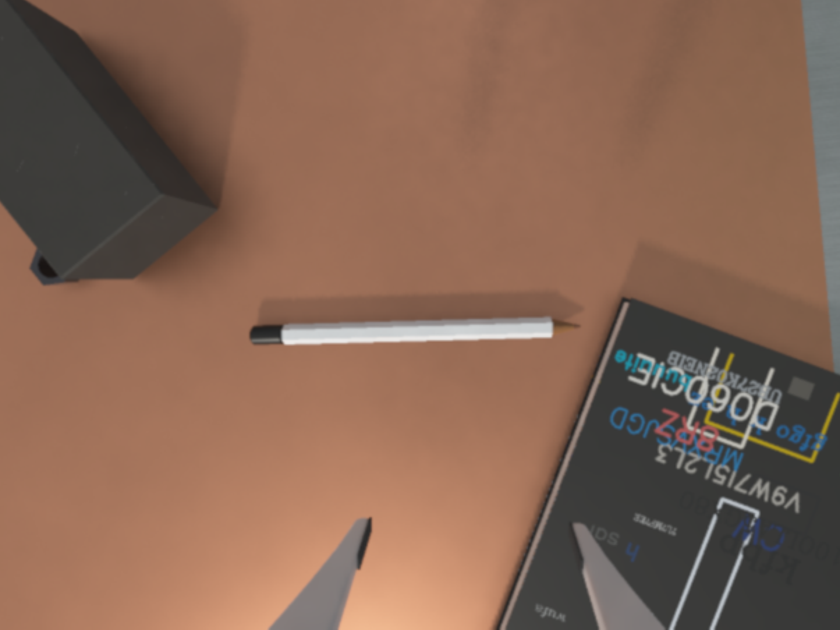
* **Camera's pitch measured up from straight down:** 6°
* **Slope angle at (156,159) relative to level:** 90°
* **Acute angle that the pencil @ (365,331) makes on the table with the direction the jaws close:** 3°
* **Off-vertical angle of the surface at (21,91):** 90°
